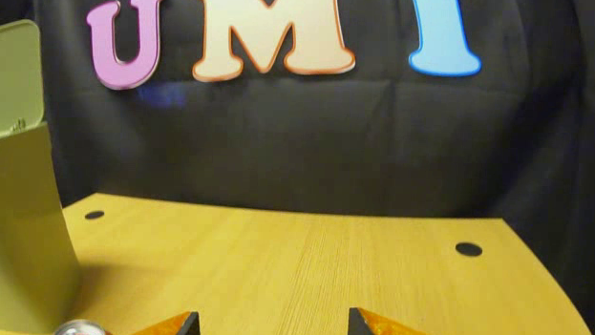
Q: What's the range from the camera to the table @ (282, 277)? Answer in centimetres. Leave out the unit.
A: 41.7
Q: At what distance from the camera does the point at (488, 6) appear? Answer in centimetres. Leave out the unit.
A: 49.2
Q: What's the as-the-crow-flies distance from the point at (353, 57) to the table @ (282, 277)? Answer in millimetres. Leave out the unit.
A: 460
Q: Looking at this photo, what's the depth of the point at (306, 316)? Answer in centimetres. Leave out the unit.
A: 33.1
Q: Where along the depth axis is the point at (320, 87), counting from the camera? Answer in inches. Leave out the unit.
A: 23.3
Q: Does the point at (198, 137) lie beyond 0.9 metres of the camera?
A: No.
